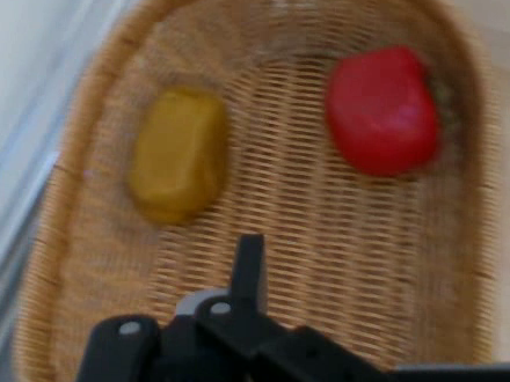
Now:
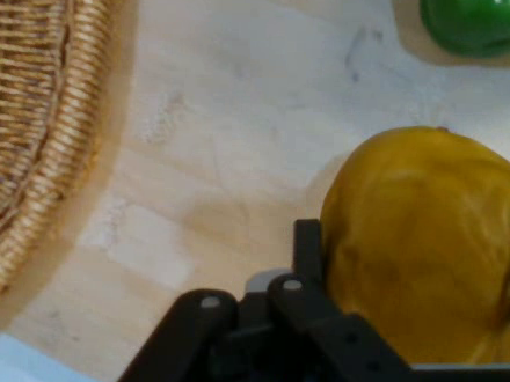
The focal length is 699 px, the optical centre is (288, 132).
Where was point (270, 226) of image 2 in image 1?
out of view
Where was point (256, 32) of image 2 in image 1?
out of view
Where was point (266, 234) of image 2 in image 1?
out of view
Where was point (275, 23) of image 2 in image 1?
out of view
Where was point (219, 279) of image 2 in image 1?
out of view
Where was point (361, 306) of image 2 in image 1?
out of view
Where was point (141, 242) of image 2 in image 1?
out of view
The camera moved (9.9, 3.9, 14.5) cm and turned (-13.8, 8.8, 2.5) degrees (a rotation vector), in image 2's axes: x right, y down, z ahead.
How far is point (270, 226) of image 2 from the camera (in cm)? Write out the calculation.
Match in image 1: out of view, so can't triangulate
Estimated depth ≈ 26.3 cm
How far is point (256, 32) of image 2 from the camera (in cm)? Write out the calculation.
Match in image 1: out of view, so can't triangulate
Estimated depth ≈ 27.4 cm
